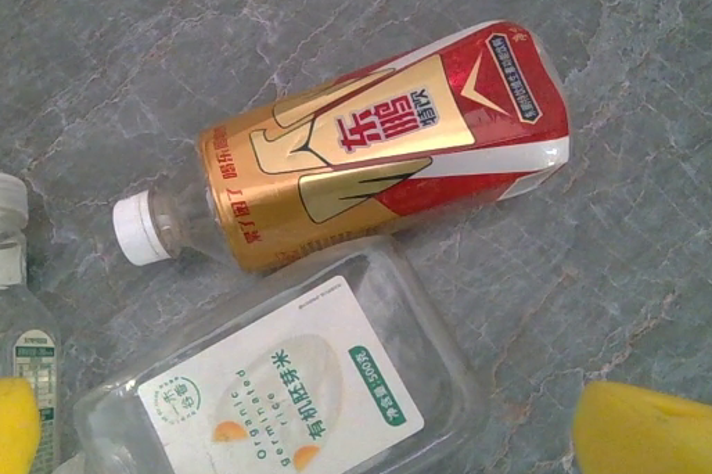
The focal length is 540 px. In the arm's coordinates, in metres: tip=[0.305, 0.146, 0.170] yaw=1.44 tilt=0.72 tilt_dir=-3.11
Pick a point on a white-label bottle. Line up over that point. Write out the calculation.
White-label bottle: pixel (273, 416)
Where the gripper would land: (345, 373)
Error right in the picture ≈ -0.026 m
Error up in the picture ≈ -0.016 m
Picture right, in the arm's axes = (cos(yaw), sin(yaw)) = (cos(1.44), sin(1.44)) = (0.130, 0.991)
Picture up, in the arm's axes = (-sin(yaw), cos(yaw)) = (-0.991, 0.130)
Move = error right × picture right + error up × picture up = -0.026 × (0.130, 0.991) + (-0.016) × (-0.991, 0.130) = (0.012, -0.028) m
Goal = tip + move = (0.305, 0.146) + (0.012, -0.028) = (0.317, 0.118) m
Distance to move = √(0.012² + (-0.028)²) = 0.030 m
Lined up before moving (within 0.02 m)? 0.030 ≥ 0.02, so no
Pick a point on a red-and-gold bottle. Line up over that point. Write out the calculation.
Red-and-gold bottle: pixel (383, 151)
Where the gripper would land: (345, 373)
Error right in the picture ≈ 0.016 m
Error up in the picture ≈ 0.079 m
Picture right, in the arm's axes = (cos(yaw), sin(yaw)) = (cos(1.44), sin(1.44)) = (0.130, 0.991)
Picture up, in the arm's axes = (-sin(yaw), cos(yaw)) = (-0.991, 0.130)
Move = error right × picture right + error up × picture up = 0.016 × (0.130, 0.991) + 0.079 × (-0.991, 0.130) = (-0.076, 0.026) m
Goal = tip + move = (0.305, 0.146) + (-0.076, 0.026) = (0.229, 0.172) m
Distance to move = √((-0.076)² + 0.026²) = 0.080 m
Lined up before moving (within 0.02 m)? 0.080 ≥ 0.02, so no
